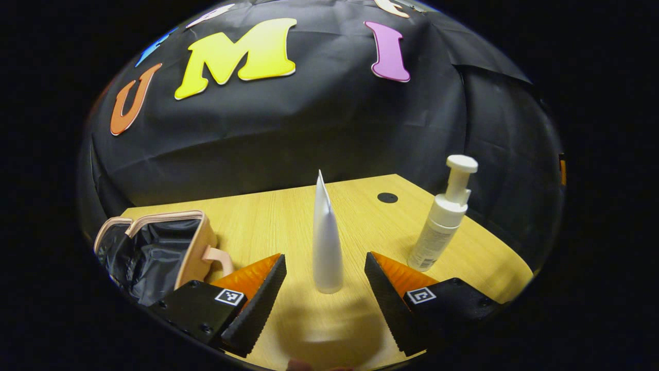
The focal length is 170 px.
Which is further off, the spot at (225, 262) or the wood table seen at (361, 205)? the wood table seen at (361, 205)
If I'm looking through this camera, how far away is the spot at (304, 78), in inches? 12.0 in
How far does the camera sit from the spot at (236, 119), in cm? 30.9 cm
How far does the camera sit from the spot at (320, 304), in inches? 6.1 in
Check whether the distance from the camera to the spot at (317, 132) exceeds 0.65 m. nope
